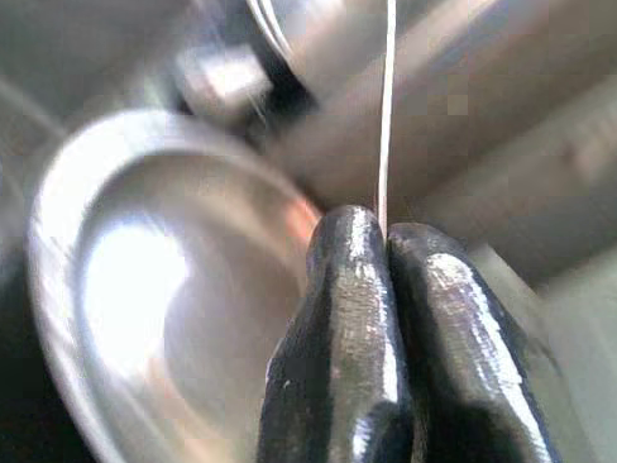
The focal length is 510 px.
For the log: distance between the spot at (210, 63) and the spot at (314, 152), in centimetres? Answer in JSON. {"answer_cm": 10}
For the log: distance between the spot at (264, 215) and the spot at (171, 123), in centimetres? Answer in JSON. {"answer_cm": 8}
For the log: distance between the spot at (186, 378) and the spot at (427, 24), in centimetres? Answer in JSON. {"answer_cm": 27}
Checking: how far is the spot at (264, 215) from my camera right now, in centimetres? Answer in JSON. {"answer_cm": 28}
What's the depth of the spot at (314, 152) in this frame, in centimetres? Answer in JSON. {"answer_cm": 33}
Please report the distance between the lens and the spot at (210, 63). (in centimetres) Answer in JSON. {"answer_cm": 35}
